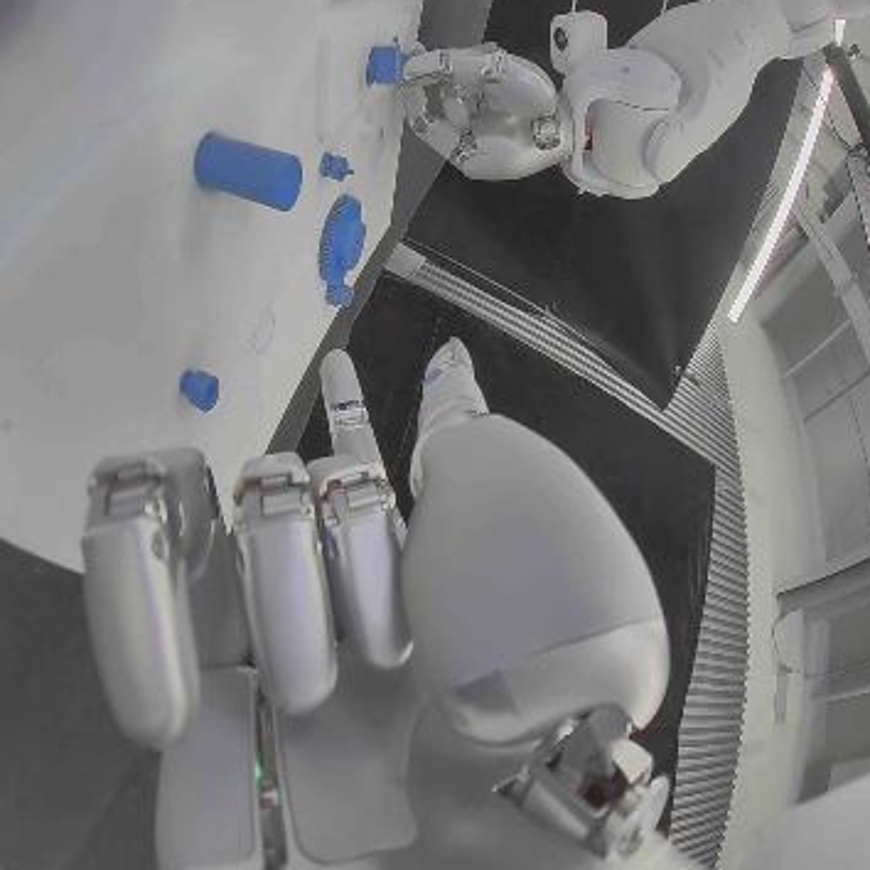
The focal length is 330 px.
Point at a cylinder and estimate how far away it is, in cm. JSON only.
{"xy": [269, 178], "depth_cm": 9.2}
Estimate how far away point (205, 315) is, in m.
0.126
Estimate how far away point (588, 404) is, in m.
1.187
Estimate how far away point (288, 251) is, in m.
0.195
